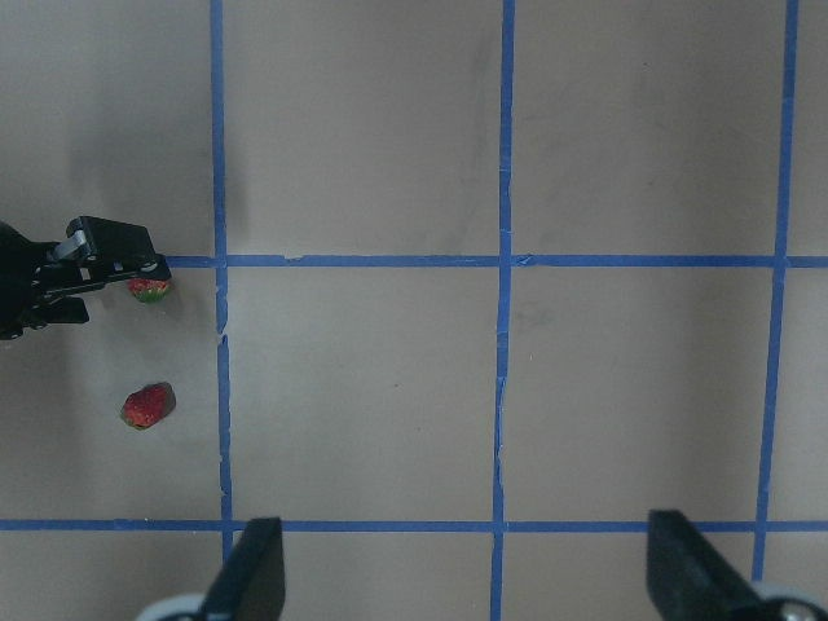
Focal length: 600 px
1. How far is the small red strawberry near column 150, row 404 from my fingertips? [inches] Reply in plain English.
Straight-line range from the fingertips to the small red strawberry near column 150, row 404: 16.5 inches.
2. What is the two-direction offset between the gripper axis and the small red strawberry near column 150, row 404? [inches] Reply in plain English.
In gripper coordinates, pointing the fingers straight at the small red strawberry near column 150, row 404 calls for a shift of 9.4 inches to the left and 2.2 inches down.
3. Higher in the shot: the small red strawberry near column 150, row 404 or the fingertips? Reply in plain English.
The small red strawberry near column 150, row 404 is higher in the shot.
